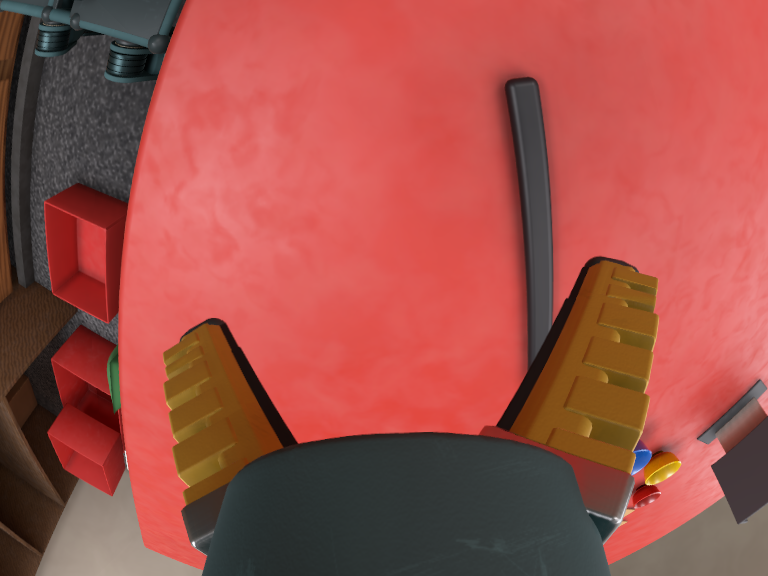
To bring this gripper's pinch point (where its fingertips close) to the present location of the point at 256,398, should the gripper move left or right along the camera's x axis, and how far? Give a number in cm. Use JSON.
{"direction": "left", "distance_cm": 3.6}

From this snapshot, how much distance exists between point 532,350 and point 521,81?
21.0 cm

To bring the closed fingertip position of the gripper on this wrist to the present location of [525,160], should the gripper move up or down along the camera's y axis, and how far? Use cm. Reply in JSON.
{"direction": "up", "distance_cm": 9.2}

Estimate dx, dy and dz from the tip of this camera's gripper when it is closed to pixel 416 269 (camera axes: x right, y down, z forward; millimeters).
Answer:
(17, -26, 153)

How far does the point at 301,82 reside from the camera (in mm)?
201

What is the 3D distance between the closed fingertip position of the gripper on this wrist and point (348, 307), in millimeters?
176

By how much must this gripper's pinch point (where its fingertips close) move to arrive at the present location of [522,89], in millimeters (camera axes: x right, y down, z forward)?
(75, -129, 71)

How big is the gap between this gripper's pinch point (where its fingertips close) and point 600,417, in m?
0.070

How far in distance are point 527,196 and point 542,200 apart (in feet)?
0.036

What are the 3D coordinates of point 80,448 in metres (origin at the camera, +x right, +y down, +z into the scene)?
(-1.362, 0.720, 1.180)

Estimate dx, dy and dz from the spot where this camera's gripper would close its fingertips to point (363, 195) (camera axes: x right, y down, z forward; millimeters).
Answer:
(-20, -74, 124)

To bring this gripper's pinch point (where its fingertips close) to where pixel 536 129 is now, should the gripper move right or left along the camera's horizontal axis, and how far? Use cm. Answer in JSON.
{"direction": "right", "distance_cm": 8.6}

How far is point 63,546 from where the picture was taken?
4.500ft

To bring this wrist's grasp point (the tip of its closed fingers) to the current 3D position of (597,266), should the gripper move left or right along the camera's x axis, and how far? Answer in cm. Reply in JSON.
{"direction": "right", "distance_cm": 5.5}

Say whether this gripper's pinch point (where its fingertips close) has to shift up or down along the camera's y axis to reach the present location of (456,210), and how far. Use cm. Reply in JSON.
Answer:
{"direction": "up", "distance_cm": 6.5}

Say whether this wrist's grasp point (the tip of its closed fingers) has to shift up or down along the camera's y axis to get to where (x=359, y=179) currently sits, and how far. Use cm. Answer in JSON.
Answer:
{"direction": "up", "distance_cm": 8.3}

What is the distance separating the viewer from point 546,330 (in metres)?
0.283

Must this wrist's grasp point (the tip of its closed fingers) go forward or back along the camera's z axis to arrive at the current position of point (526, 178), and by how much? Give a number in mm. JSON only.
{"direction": "forward", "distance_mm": 101}

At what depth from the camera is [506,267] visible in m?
0.267
